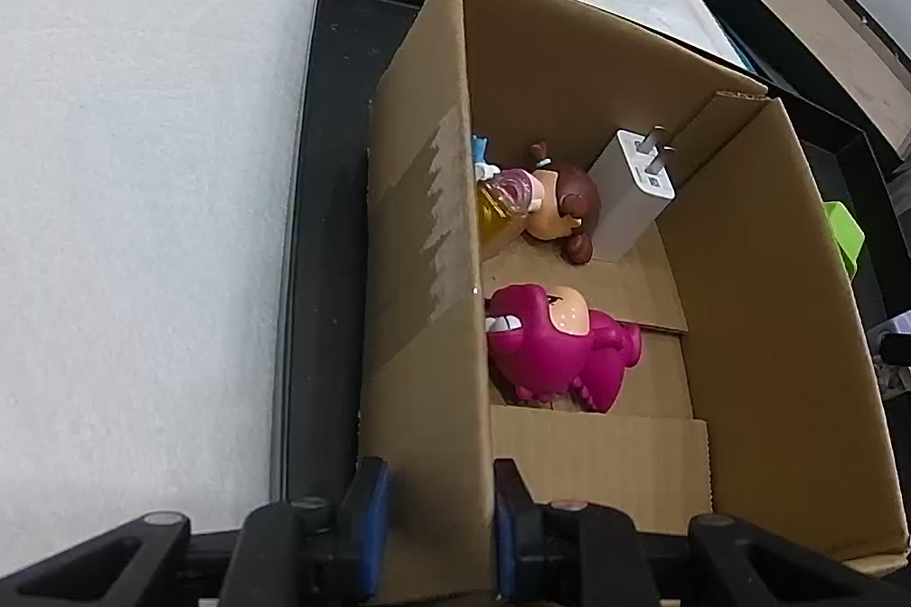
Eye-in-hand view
Query: Scanning the image column by column from left to right, which do you reach first, the small yellow bottle at x=500, y=205 or the white charger plug?
Result: The small yellow bottle
Query: Which side of the image centre has room free of the cardboard box at x=792, y=291, left or right?
Result: Left
Query: Would the white charger plug survive a crop that discards the right half of the image?
Result: No
